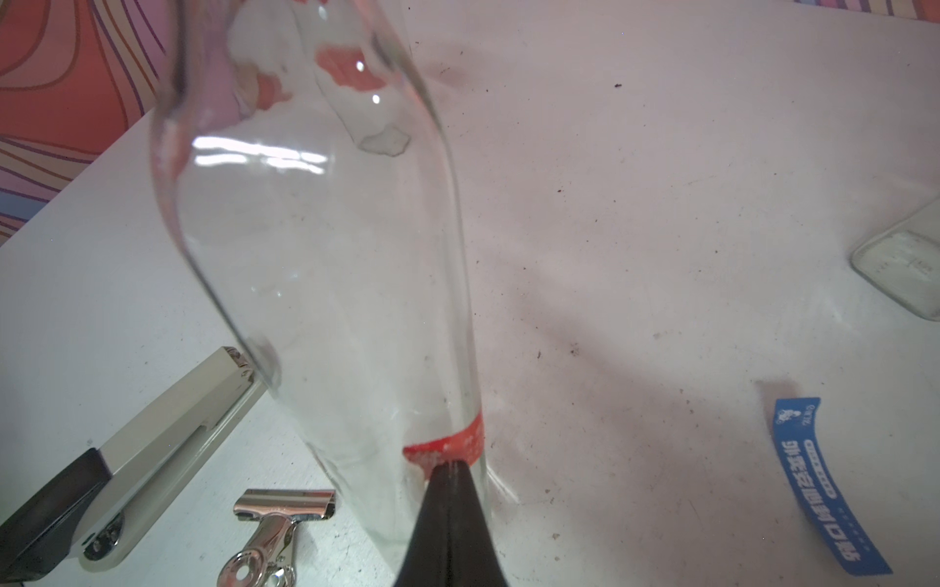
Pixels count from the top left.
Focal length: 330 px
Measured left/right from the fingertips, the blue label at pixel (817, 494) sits 188 mm right.
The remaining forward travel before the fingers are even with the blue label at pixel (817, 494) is 48 mm.
